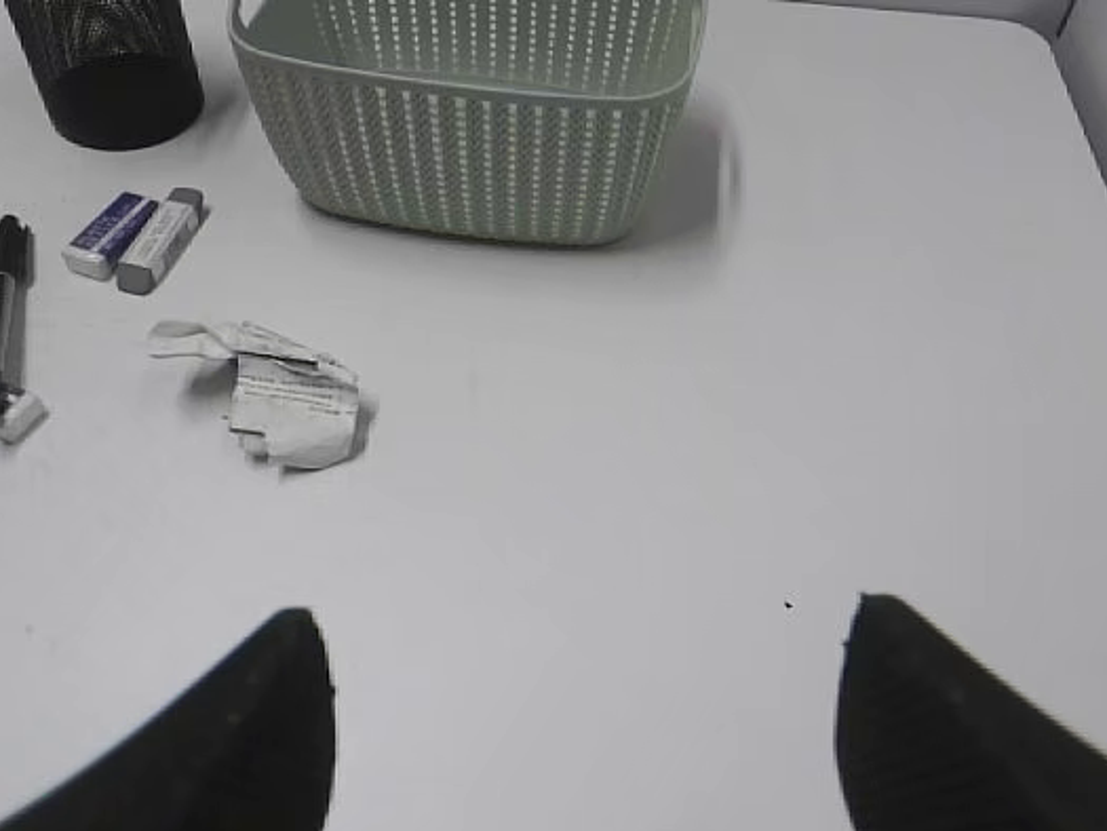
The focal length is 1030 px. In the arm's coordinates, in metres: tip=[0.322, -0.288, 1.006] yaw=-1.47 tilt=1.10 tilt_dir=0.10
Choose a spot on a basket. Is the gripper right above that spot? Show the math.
Basket: at (477, 117)
Where the gripper would land: below the image
Gap right in the image ≈ -0.041 m
Gap up in the image ≈ 0.330 m
Image right, in the arm's axes = (cos(yaw), sin(yaw)) = (cos(-1.47), sin(-1.47)) = (0.101, -0.995)
Image up, in the arm's axes = (-sin(yaw), cos(yaw)) = (0.995, 0.101)
Move = gap right * image right + gap up * image up = -0.041 * (0.101, -0.995) + 0.330 * (0.995, 0.101) = (0.324, 0.074) m
Target = tip + move = (0.322, -0.288) + (0.324, 0.074) = (0.646, -0.214) m
Length of the move = sqrt(0.324^2 + 0.074^2) = 0.332 m
Lined up (within 0.02 m)? 0.332 >= 0.02, so no
